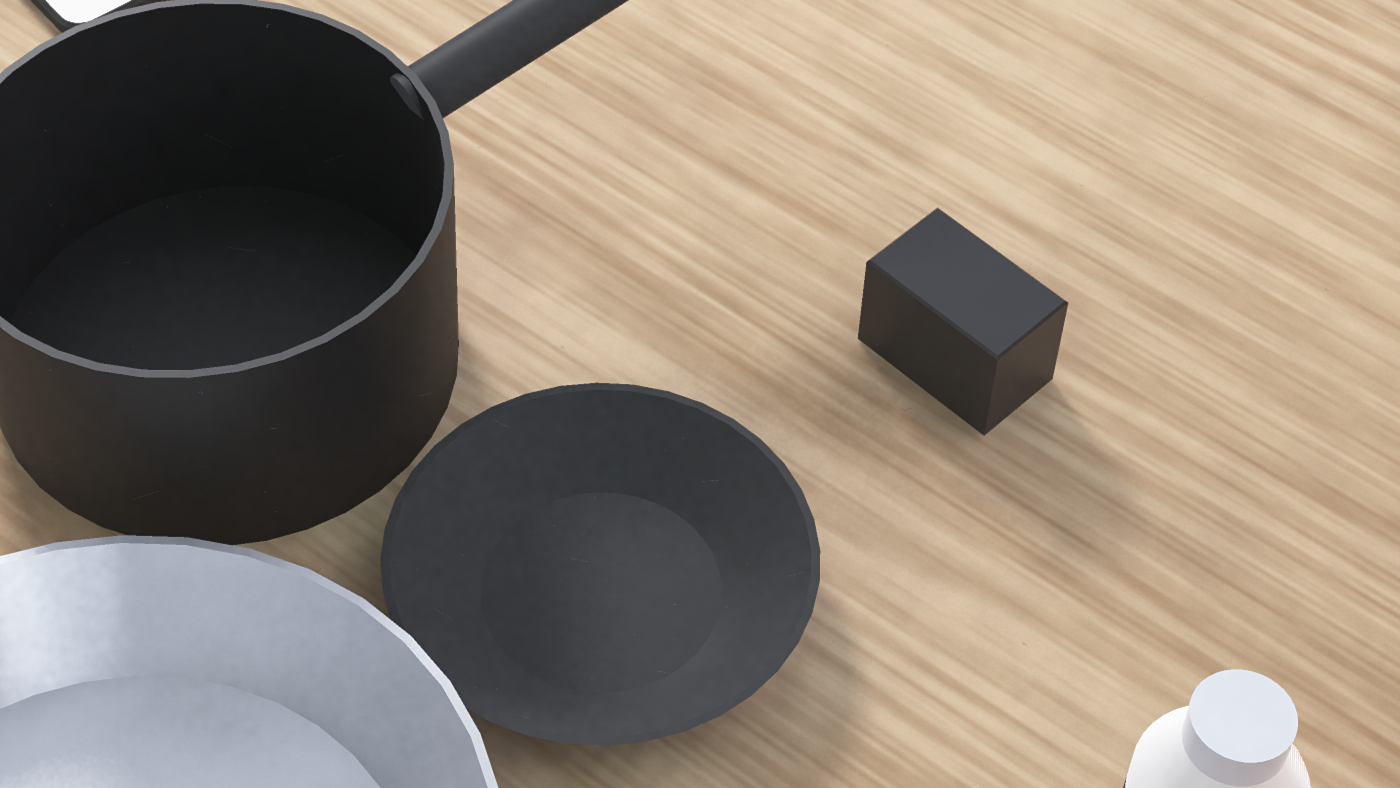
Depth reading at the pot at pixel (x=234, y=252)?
Around 98.7 centimetres.
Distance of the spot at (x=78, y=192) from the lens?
It's 97.6 centimetres away.
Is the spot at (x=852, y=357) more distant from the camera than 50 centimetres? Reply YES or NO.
YES
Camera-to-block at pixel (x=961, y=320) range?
Its depth is about 92.4 centimetres.
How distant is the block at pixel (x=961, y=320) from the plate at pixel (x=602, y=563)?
Somewhere around 14.9 centimetres.
